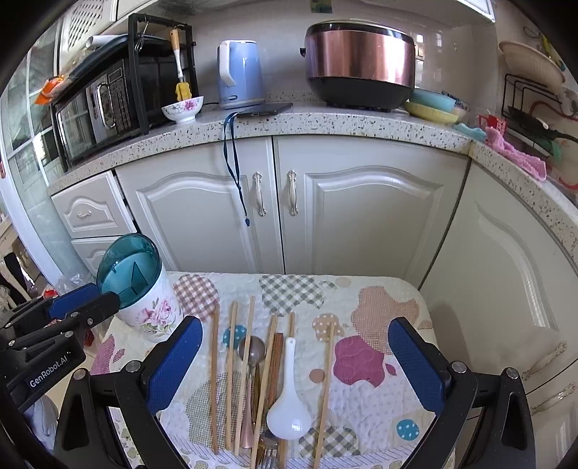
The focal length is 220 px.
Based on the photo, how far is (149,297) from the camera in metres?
0.244

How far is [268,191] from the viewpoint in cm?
46.8

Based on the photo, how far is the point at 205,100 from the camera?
2.222 feet

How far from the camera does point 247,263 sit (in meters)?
0.633

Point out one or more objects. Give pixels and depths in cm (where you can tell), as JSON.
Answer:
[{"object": "microwave", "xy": [98, 108]}, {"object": "quilted patchwork cloth", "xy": [376, 318], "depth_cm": 32.6}, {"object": "copper-coloured rice cooker", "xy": [361, 61]}, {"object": "white ceramic soup spoon", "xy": [289, 404], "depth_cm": 23.0}, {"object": "metal spoon", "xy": [252, 352], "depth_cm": 29.3}, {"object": "blue kettle", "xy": [240, 74], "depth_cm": 49.7}]

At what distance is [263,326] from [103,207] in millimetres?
610

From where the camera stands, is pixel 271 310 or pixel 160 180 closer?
pixel 271 310

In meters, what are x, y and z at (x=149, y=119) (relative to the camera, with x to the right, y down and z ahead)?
(-0.400, -0.385, 0.441)

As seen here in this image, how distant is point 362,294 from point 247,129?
0.359 m

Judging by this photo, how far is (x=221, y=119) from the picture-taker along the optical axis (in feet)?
1.182

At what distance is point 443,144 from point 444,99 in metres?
0.180

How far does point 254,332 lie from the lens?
32.1 cm

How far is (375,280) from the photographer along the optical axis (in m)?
0.382

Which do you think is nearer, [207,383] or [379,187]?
[207,383]

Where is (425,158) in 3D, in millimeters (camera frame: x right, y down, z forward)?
(282, -205, 374)

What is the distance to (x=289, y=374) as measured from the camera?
0.266 m

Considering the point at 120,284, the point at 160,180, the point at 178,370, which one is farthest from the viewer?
the point at 160,180

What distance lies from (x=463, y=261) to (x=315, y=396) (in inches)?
17.93
